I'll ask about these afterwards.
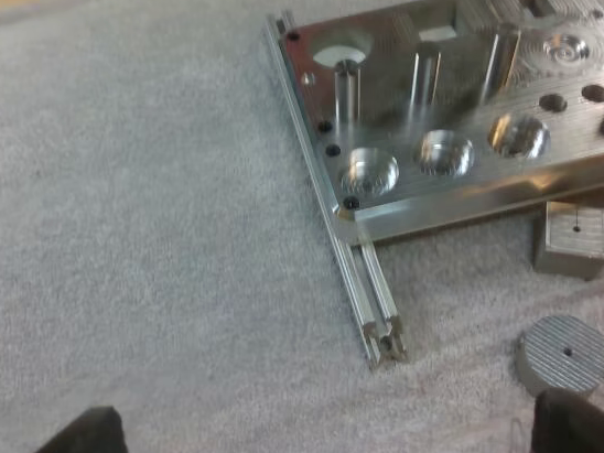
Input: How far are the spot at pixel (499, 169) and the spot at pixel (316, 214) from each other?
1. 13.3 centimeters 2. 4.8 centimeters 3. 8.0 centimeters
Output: 1
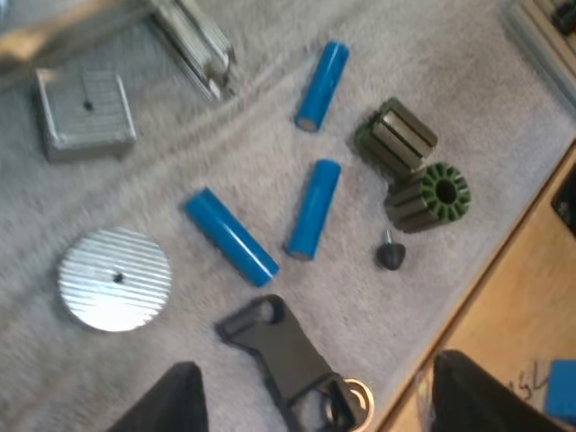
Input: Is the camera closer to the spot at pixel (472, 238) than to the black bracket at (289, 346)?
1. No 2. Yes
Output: 1
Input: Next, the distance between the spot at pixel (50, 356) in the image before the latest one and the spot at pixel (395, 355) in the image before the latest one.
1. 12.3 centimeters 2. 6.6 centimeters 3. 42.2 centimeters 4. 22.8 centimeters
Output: 4
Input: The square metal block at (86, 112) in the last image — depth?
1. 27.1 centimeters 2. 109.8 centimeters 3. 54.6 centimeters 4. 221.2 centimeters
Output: 1
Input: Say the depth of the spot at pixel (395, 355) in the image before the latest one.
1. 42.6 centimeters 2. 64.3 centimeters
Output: 1
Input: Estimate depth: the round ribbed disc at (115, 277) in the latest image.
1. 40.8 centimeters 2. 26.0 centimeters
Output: 2
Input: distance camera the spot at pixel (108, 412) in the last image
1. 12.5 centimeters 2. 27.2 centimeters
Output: 2
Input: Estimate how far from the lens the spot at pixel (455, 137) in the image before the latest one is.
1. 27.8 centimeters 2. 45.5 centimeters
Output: 2
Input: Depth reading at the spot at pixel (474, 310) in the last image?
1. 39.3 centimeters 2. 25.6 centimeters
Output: 1
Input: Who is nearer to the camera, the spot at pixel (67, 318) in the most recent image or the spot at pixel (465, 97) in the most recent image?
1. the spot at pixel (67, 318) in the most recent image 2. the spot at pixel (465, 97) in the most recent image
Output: 1
